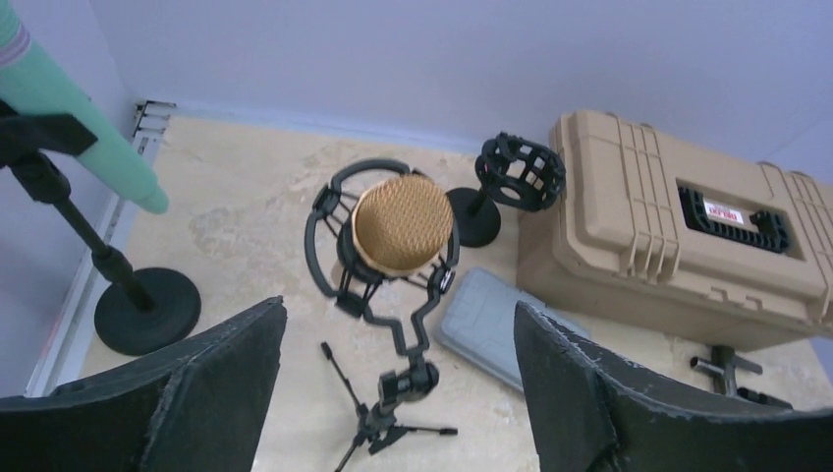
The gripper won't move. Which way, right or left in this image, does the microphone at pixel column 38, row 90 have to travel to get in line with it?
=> right
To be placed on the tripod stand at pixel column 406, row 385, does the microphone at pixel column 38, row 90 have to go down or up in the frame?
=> down
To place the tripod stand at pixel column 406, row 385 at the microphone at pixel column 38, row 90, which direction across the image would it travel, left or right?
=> left
